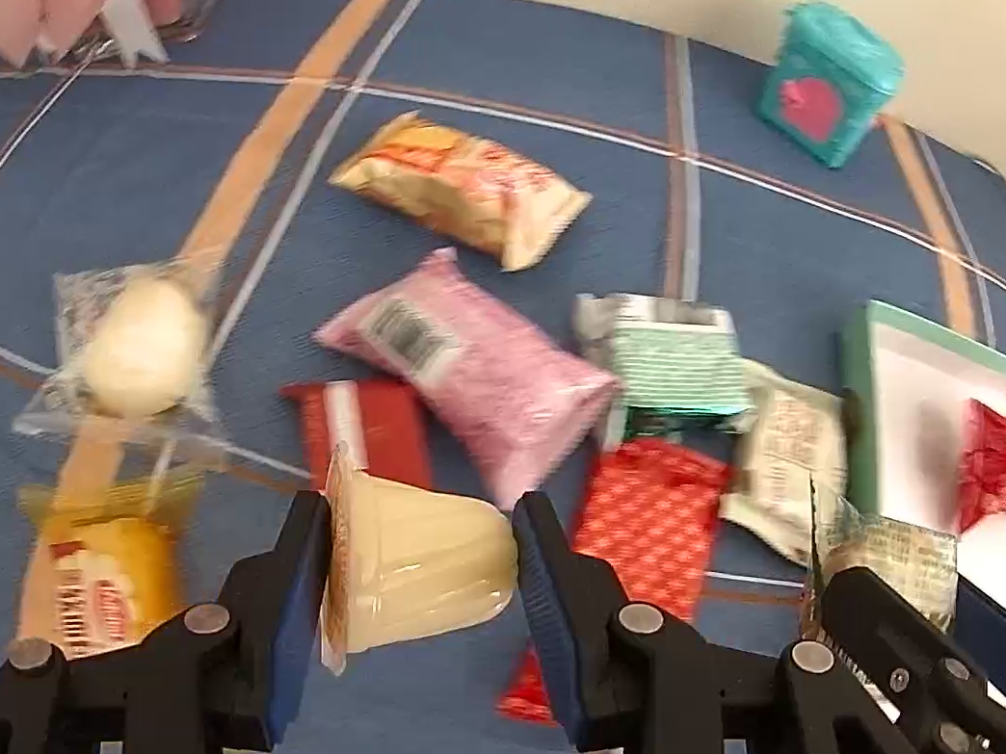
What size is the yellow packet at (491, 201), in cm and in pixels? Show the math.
Real span ≈ 9.7 cm
Edges: (369, 140), (558, 235)
Span in pixels = √((558 - 369)² + (235 - 140)²) = 212 px
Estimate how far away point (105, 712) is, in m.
0.062
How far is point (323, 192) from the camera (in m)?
0.288
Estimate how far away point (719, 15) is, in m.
0.347
